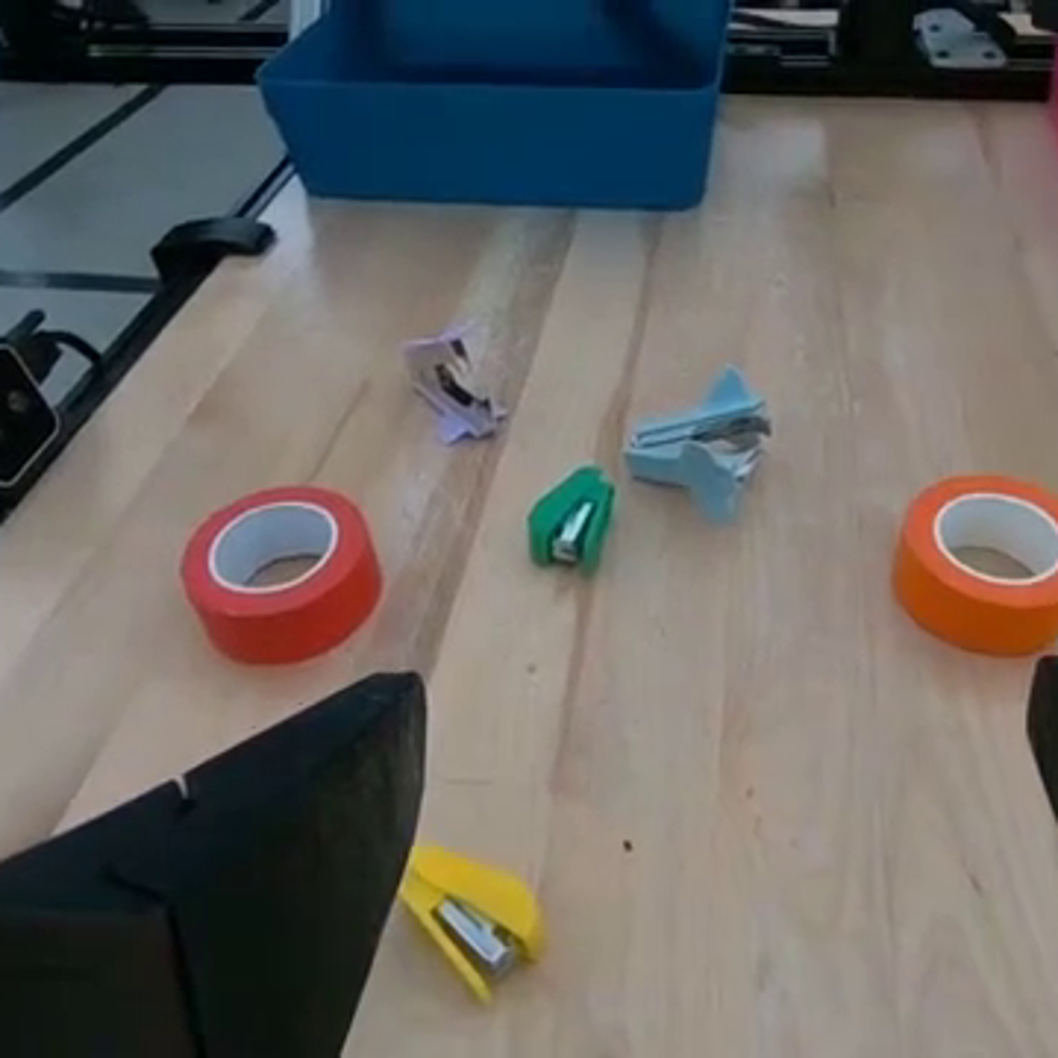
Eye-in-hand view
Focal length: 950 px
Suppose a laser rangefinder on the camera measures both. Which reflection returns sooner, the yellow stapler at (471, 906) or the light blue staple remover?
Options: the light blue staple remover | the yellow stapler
the yellow stapler
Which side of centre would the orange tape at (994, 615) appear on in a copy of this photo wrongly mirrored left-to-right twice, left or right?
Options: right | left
right
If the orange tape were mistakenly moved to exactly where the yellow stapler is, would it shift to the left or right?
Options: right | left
left
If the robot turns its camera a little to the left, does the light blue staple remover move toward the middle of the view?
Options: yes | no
no
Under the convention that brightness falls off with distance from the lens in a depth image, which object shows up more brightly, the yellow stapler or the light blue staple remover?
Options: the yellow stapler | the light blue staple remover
the yellow stapler
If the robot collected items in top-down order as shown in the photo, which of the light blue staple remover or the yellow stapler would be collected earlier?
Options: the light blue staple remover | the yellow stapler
the light blue staple remover
